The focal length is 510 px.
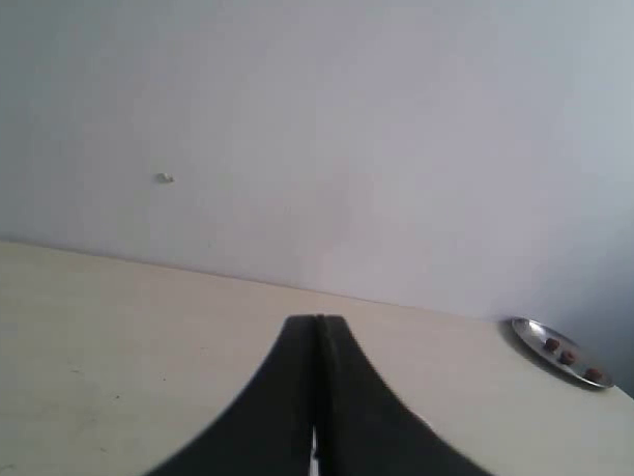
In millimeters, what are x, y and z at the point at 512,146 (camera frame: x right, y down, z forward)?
(303, -142, 792)

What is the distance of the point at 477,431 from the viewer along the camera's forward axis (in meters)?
0.642

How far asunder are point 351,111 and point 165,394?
16.63 inches

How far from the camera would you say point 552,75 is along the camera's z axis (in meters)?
0.757

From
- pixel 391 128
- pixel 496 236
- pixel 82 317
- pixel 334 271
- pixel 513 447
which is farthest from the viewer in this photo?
pixel 496 236

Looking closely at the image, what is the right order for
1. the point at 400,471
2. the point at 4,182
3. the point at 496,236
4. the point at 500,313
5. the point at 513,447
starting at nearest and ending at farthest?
the point at 400,471, the point at 4,182, the point at 513,447, the point at 496,236, the point at 500,313

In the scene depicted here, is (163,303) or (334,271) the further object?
(334,271)

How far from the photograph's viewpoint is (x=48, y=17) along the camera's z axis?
0.526m

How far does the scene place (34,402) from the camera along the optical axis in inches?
16.67

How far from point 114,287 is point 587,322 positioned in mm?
893

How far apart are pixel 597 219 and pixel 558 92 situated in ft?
0.873

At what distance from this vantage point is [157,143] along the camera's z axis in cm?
62.6

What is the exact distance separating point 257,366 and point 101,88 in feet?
1.191

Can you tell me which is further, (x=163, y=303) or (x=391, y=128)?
(x=391, y=128)

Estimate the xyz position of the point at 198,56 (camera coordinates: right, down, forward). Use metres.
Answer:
(-0.140, -0.214, 0.594)

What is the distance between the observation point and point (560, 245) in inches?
36.24

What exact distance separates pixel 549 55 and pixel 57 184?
0.692 m

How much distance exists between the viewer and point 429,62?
0.691 meters

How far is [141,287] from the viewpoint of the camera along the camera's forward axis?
64.9 cm

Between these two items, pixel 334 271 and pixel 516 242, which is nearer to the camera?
pixel 334 271

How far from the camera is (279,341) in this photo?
0.101m

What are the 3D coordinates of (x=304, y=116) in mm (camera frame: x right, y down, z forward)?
(-17, -161, 671)

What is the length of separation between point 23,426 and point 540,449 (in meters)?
0.581
